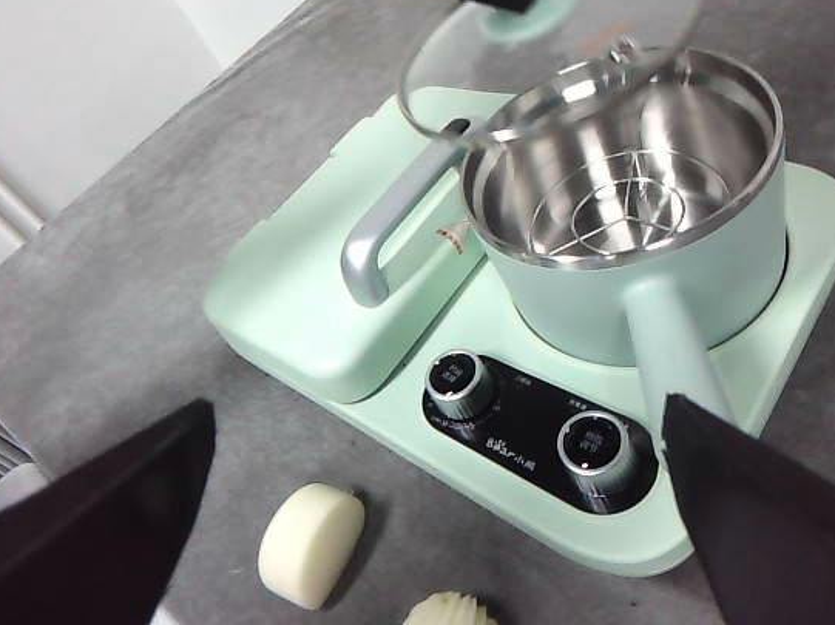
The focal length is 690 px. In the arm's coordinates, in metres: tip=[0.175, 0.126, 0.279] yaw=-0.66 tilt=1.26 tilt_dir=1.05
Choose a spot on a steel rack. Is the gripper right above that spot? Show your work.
Steel rack: pixel (627, 201)
Spot straight below the gripper: below the image
Gap right in the image ≈ 0.045 m
Gap up in the image ≈ 0.210 m
Image right, in the arm's axes = (cos(yaw), sin(yaw)) = (cos(-0.66), sin(-0.66)) = (0.790, -0.613)
Image up, in the arm's axes = (-sin(yaw), cos(yaw)) = (0.613, 0.790)
Move = gap right · image right + gap up · image up = 0.045 · (0.790, -0.613) + 0.210 · (0.613, 0.790) = (0.164, 0.138) m
Goal = tip + move = (0.175, 0.126) + (0.164, 0.138) = (0.339, 0.264) m
Distance to move = √(0.164² + 0.138²) = 0.214 m
Lined up (within 0.02 m)? 0.214 ≥ 0.02, so no
